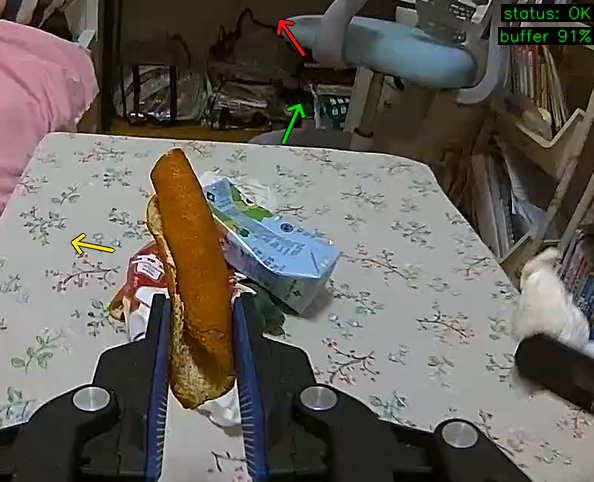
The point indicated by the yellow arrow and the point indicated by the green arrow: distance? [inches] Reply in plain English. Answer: Just about 56.8 inches.
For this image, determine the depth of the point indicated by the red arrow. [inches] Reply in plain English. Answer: Close to 67.1 inches.
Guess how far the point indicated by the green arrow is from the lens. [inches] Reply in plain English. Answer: Somewhere near 66.9 inches.
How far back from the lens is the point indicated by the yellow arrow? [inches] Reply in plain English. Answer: Estimated at 14.3 inches.
